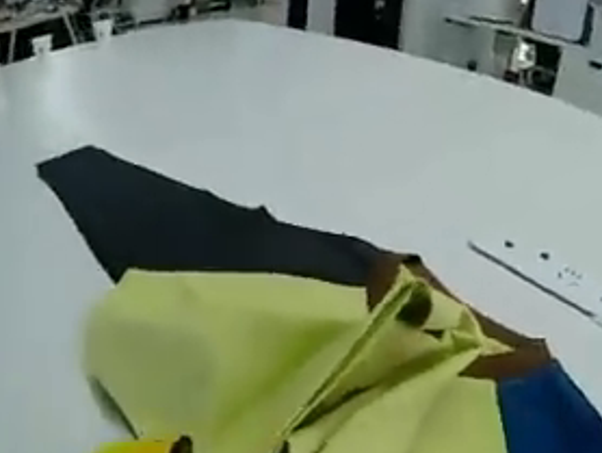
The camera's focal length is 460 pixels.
### Check: the surface at (401, 215) nearer than 30 centimetres to camera?
no

### From the camera's point of view, is the surface at (496, 70) or the surface at (587, 42) farther away?
surface at (496, 70)

### Can you tell if the surface at (89, 376) is more than 56 centimetres away from the camera?
no

### Range to the surface at (269, 341) (cm)? Digits only.
22.2

### does the surface at (187, 261) exceed 60 centimetres in distance from the camera
no

### Please verify whether the lens is less than 20 centimetres from the surface at (278, 261).
no

